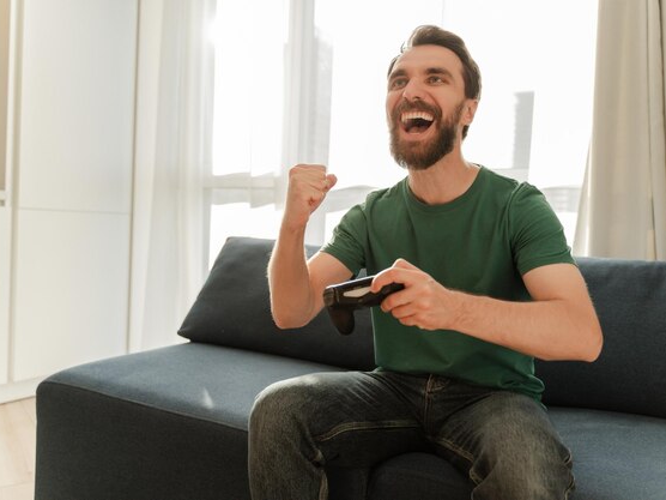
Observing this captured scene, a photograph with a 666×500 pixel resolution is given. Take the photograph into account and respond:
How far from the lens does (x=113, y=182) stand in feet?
10.4

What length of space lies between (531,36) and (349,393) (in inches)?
59.1

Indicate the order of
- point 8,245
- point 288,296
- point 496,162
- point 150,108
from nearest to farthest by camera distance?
point 288,296, point 496,162, point 8,245, point 150,108

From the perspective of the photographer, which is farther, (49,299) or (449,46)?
(49,299)

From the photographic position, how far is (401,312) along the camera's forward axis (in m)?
1.04

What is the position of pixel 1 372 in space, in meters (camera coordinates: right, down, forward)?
(-1.37, 0.51, 2.65)

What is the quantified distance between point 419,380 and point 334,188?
1511mm

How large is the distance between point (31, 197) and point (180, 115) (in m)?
0.75

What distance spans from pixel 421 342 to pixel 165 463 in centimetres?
63

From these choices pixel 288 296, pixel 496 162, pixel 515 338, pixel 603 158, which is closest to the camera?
pixel 515 338

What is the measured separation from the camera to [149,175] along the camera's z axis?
3235 millimetres

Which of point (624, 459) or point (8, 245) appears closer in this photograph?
point (624, 459)

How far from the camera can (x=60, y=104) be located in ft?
9.44

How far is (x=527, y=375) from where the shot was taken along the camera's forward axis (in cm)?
124

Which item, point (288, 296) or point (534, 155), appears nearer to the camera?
point (288, 296)

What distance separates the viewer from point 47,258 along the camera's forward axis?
2836mm

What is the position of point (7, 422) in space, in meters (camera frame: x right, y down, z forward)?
(-1.25, 0.67, 2.47)

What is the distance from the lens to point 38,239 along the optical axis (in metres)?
2.79

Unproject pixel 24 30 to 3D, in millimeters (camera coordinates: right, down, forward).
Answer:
(-1307, -929, 2710)

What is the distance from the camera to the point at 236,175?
2898 millimetres

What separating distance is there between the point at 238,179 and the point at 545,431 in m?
2.12

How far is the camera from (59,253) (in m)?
2.89

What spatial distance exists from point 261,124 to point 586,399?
184 cm
